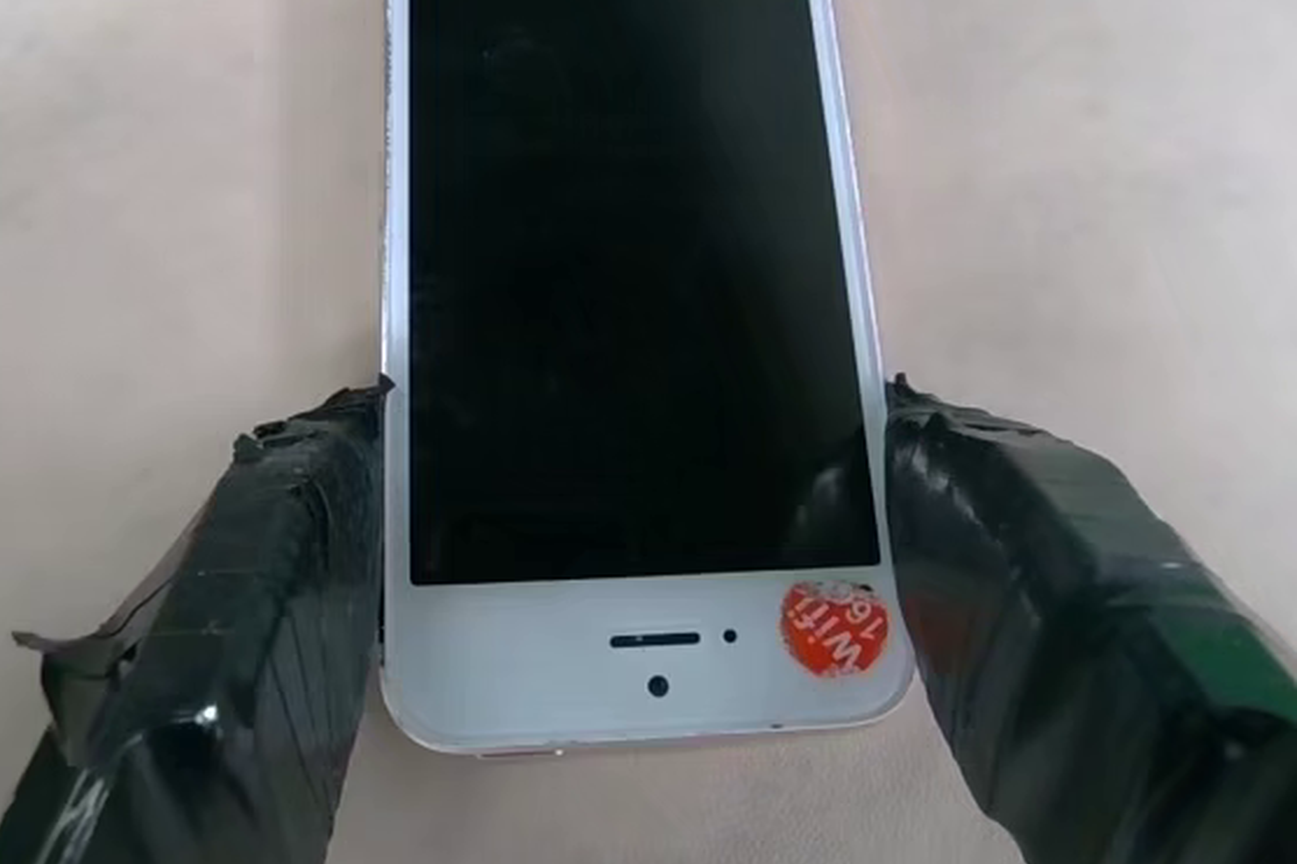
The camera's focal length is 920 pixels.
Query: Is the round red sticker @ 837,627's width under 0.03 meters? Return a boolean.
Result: True
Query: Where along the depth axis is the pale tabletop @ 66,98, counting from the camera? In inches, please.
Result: 4.6
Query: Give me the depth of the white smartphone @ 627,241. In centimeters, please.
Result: 10.5
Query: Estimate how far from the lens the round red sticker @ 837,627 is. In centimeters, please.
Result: 9.4
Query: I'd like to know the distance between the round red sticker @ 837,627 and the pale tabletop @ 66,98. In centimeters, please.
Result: 11.3
